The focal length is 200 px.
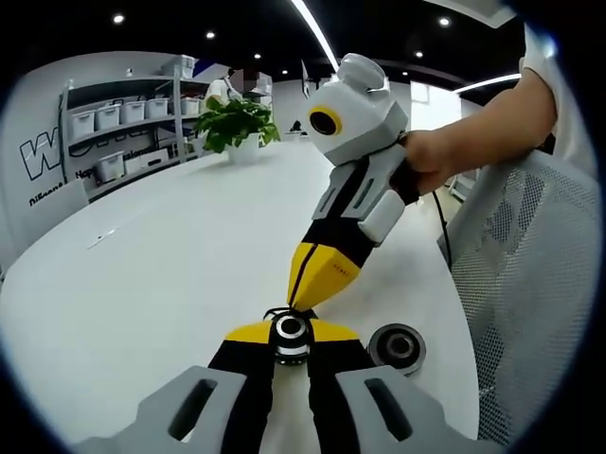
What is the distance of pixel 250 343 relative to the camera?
7.9 centimetres

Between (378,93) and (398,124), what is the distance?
2.7 cm

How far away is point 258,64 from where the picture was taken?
3.427 meters

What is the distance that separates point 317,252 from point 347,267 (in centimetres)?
2.2

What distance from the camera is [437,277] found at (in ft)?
0.579

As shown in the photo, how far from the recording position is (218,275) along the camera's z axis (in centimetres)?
19.5

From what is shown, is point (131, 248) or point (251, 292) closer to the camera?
point (251, 292)

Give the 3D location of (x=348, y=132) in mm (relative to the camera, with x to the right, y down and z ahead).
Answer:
(36, -71, 130)

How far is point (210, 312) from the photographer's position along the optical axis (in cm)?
15.2

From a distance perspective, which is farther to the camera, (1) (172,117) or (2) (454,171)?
(1) (172,117)

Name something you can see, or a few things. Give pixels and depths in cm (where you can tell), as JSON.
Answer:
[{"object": "small metal wheel", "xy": [291, 338], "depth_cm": 11.3}, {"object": "mesh chair", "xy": [529, 283]}, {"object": "black rubber ring", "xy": [281, 310]}]

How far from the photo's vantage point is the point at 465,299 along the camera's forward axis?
0.495ft

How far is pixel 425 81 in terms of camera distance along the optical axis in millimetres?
3325

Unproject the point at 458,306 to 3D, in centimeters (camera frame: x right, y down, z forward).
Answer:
(15.3, 7.3, 13.7)

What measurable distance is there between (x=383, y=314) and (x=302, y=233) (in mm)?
154

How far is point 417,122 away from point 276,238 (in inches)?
220.94

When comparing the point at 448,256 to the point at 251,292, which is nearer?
the point at 251,292

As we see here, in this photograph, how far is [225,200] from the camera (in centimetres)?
39.0
